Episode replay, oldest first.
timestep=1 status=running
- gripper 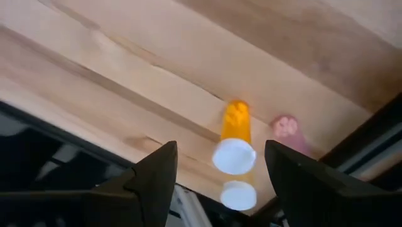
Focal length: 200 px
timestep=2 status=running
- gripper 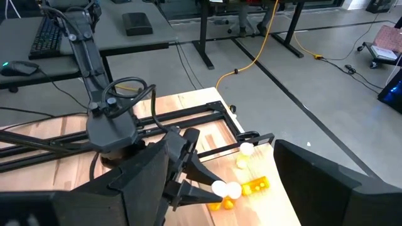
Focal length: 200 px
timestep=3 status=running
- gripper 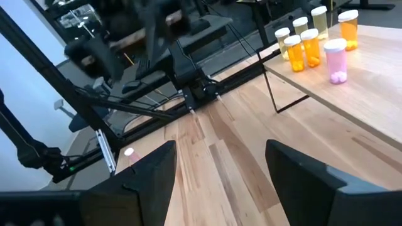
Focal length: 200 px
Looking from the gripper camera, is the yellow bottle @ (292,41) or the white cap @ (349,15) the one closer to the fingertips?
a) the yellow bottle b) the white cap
a
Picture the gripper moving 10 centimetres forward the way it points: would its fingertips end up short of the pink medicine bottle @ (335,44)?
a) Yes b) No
a
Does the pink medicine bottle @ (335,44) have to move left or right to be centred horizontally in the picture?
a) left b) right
a
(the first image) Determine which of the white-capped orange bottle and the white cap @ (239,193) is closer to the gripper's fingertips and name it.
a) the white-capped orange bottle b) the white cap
a
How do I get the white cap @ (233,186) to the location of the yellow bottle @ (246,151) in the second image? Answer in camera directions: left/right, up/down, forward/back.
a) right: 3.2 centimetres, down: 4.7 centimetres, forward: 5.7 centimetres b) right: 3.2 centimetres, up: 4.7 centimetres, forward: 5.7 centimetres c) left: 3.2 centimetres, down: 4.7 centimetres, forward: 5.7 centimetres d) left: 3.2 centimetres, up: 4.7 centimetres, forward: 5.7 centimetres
b
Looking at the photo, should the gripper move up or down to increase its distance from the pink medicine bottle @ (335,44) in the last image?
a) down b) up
a
